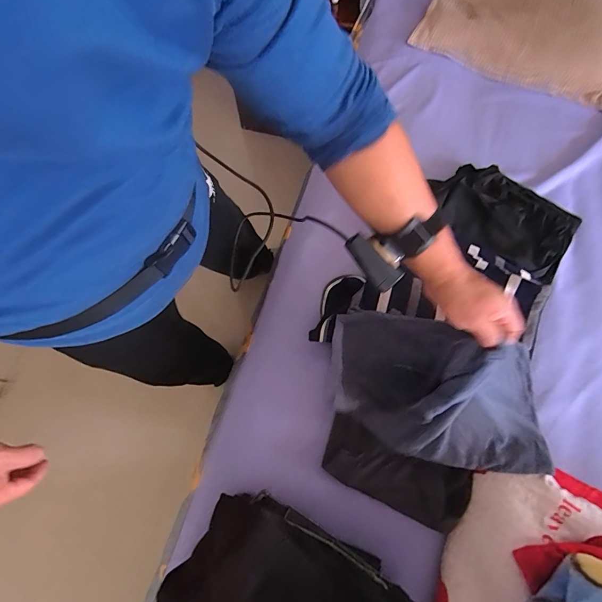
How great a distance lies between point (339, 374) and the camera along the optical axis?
2.157 feet

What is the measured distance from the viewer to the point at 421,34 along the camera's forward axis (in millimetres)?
928

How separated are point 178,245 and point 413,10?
1.084 meters

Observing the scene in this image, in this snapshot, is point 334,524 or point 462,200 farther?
point 462,200

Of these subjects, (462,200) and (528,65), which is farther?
(528,65)

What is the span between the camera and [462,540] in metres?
0.530

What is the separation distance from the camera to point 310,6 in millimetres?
256

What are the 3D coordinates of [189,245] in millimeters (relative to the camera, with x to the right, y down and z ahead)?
(-114, -57, 392)

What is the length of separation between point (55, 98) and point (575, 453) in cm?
79.7

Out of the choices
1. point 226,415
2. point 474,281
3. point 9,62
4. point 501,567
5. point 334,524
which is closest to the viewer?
point 9,62

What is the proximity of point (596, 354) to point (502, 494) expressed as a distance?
0.358 metres

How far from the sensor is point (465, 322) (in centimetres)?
40.3

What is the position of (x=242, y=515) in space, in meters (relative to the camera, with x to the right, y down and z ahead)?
(-0.069, 0.257, 0.466)

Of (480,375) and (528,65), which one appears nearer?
(480,375)

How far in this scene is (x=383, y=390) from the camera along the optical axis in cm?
62.3

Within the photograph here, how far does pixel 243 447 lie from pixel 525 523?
0.439 metres

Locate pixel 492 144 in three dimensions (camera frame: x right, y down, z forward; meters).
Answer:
(0.465, -0.379, 0.877)

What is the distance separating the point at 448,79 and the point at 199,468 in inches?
41.19

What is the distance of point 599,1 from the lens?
35.39 inches

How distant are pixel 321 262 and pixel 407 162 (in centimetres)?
39.9

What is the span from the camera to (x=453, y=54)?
92.2cm

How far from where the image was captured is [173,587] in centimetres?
47.3

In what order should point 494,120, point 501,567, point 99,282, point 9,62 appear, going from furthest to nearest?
point 494,120 > point 501,567 > point 99,282 > point 9,62
